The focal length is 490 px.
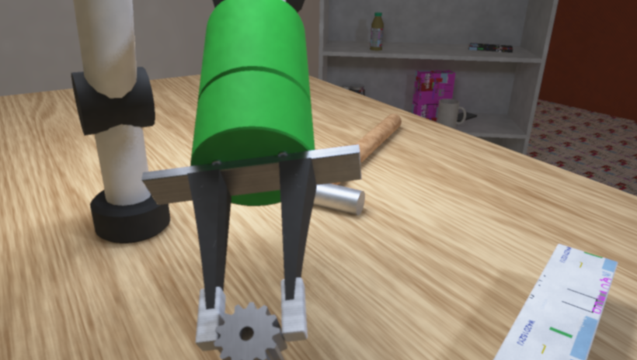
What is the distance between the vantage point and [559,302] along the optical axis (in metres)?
0.332

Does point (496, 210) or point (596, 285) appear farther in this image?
point (496, 210)

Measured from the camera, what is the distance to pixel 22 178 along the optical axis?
1.945 ft

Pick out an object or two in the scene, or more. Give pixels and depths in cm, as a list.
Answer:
- gear (243, 330): 19.9 cm

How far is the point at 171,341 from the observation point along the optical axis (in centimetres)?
34.7

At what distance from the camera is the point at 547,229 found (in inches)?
19.76

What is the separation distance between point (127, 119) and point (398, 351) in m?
0.293

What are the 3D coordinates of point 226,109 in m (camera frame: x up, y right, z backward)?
(0.035, -0.046, -0.243)

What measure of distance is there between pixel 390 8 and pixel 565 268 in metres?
1.965

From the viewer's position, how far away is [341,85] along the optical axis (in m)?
2.311

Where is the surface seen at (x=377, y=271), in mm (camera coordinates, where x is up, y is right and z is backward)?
(-80, 51, -429)

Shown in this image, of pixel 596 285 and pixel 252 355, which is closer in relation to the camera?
pixel 252 355

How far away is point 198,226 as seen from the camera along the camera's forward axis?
230 mm

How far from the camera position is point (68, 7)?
6.632 feet

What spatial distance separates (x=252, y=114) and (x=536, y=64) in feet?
6.518

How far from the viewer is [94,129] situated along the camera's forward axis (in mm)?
420

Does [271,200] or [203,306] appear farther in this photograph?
[271,200]

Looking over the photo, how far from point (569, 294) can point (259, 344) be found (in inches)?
9.75
